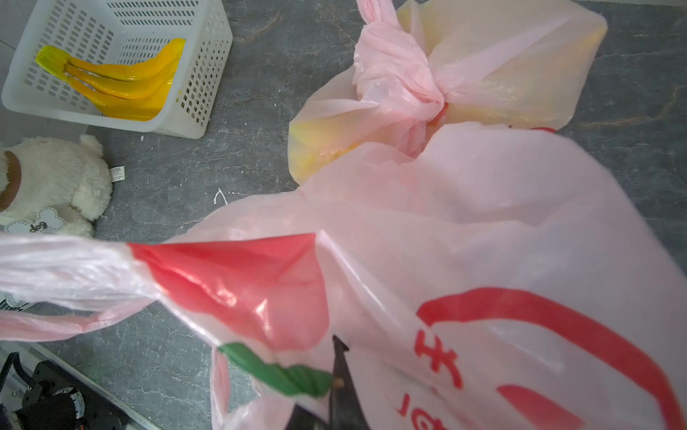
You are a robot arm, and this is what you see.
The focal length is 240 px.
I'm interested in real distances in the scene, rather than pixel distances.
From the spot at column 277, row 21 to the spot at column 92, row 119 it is 12.4in.
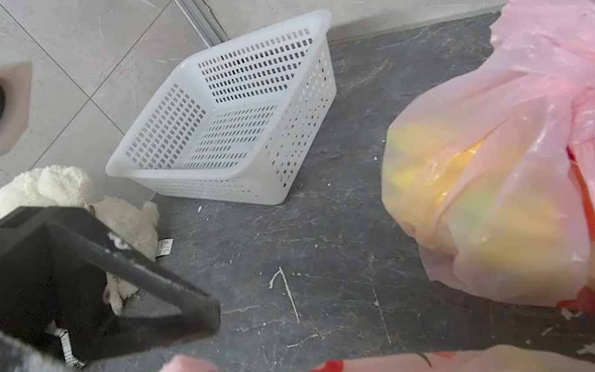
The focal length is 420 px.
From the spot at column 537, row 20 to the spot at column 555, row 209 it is 3.9in.
